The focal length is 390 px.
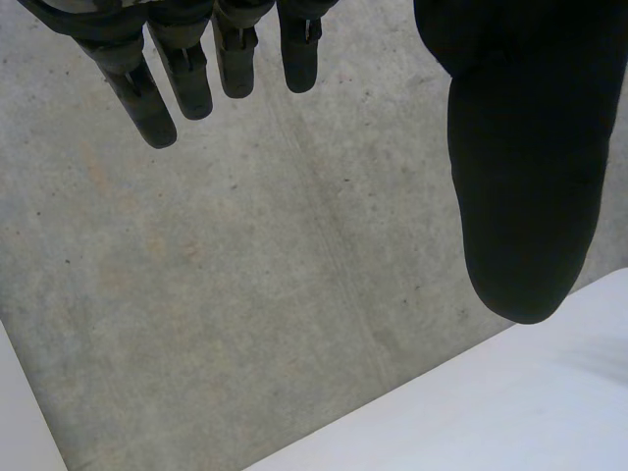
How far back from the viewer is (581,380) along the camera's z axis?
2.032 feet

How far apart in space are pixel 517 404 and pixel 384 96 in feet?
2.017

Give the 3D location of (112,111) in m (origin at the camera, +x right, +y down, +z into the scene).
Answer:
(-0.357, -0.225, 0.674)

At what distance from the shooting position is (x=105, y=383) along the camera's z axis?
660 millimetres

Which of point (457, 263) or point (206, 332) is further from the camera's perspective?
point (457, 263)

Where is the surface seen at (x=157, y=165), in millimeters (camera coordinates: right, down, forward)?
(-282, -132, 689)

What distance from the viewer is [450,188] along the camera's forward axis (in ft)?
2.685

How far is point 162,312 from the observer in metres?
0.683

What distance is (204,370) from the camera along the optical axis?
0.696 meters

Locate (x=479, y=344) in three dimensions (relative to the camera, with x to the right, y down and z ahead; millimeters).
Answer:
(349, 226, 815)

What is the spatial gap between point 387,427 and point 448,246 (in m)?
0.378

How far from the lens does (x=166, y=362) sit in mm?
682

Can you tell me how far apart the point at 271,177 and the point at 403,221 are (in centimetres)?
28.4

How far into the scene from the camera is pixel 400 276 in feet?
2.581

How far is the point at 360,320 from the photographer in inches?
30.12

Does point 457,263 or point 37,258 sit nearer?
point 37,258

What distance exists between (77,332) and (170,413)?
0.214 meters

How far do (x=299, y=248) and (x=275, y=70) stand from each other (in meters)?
0.349

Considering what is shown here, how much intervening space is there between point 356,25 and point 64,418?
0.910m

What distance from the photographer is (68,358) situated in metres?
0.649
